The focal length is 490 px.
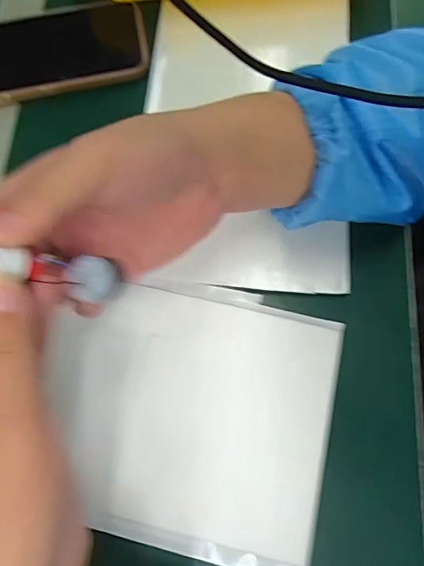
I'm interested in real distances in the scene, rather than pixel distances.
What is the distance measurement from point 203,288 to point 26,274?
0.147 m

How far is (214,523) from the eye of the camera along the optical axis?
0.289 meters

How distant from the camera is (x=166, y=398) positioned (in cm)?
30.8

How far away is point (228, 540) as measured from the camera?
28.6cm

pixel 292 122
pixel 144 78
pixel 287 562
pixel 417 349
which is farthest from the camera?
pixel 144 78

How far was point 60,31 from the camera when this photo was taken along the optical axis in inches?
15.76

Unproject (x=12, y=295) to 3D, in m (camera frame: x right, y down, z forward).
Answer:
(-0.077, 0.005, 0.189)

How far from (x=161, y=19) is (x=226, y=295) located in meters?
0.242

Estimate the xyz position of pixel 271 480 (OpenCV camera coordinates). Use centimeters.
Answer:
(3.5, 11.7, 29.9)

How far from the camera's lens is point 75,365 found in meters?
0.297

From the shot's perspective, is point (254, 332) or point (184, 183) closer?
point (184, 183)

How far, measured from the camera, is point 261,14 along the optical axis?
0.377 m

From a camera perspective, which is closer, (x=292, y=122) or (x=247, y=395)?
(x=292, y=122)

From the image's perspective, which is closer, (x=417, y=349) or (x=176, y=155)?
(x=176, y=155)

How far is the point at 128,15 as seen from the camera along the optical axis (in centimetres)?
39.5

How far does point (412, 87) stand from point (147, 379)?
0.233 meters

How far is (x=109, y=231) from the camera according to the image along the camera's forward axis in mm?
267

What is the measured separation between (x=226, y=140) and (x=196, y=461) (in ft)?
0.617

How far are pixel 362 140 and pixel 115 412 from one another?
0.213 metres

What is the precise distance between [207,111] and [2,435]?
0.583 feet

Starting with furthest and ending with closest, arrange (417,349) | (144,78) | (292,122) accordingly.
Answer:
(144,78) > (417,349) > (292,122)

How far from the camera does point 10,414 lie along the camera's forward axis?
6.74 inches

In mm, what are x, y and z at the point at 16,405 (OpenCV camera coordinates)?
(-68, 43, 173)
